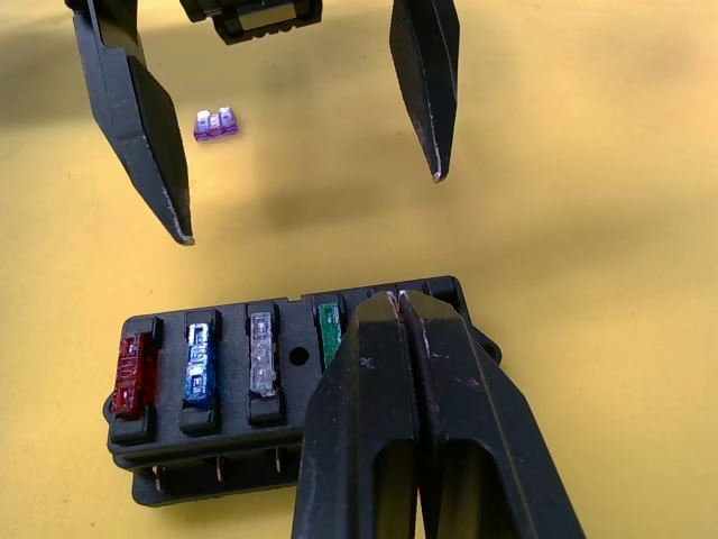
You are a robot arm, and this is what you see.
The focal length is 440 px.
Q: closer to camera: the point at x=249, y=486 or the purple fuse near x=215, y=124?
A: point at x=249, y=486
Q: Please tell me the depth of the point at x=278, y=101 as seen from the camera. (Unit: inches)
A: 7.6
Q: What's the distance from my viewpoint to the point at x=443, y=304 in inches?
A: 3.4
